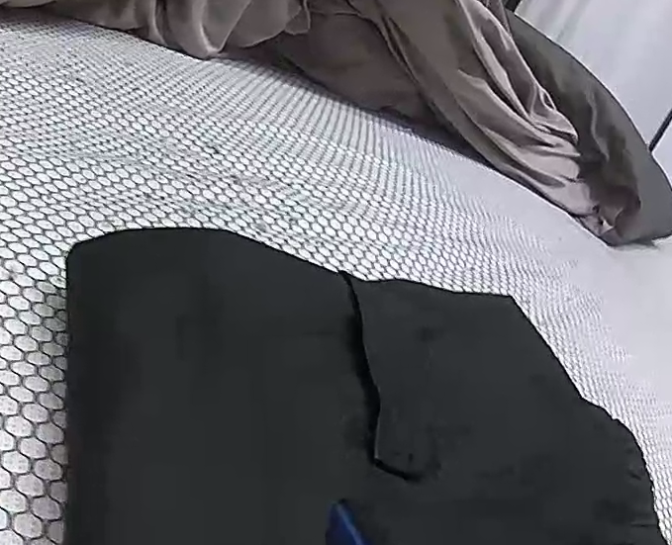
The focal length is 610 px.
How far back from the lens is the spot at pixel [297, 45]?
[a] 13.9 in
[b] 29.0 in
b
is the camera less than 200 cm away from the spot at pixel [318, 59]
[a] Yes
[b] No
a
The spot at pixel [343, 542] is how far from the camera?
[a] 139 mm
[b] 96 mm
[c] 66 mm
b
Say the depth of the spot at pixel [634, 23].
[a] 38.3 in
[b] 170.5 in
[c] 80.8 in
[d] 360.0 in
c
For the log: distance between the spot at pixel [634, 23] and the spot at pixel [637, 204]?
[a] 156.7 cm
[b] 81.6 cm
a
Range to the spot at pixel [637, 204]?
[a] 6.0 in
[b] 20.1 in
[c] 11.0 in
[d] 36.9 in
d
